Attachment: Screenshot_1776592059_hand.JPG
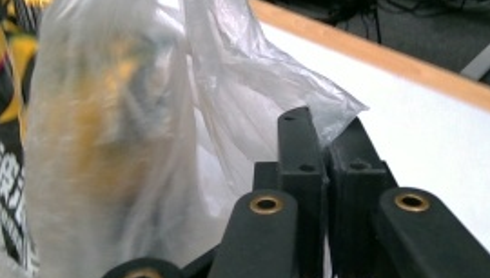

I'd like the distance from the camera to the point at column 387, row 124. Close to 0.342 meters.
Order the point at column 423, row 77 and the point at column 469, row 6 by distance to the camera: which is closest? Should be the point at column 423, row 77.
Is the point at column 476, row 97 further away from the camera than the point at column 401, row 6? No
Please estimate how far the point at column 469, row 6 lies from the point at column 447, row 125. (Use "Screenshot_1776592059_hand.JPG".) Estimated: 1.654 meters.
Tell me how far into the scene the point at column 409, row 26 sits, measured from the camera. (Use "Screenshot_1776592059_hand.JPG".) Somewhere near 1.629 meters.
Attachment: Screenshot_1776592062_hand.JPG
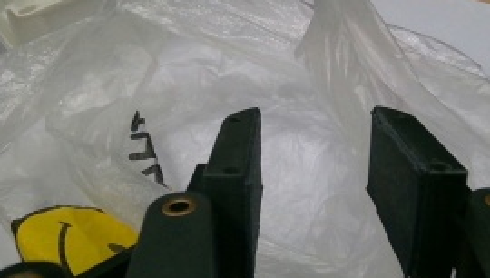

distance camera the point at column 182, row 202 About 0.069 meters from the camera.
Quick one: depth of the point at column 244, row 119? I'd estimate 0.095 meters.
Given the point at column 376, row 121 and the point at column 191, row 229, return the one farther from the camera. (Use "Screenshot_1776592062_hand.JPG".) The point at column 376, row 121, I'd say.
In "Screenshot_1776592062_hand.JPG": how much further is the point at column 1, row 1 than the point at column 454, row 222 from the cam I'd say 0.473 meters.
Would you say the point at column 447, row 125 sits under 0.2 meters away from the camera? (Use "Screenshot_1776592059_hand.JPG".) No
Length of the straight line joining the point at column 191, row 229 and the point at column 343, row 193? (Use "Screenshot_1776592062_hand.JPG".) 0.193 meters or so.
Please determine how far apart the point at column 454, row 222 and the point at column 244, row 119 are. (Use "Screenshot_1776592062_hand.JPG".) Close to 0.050 meters.
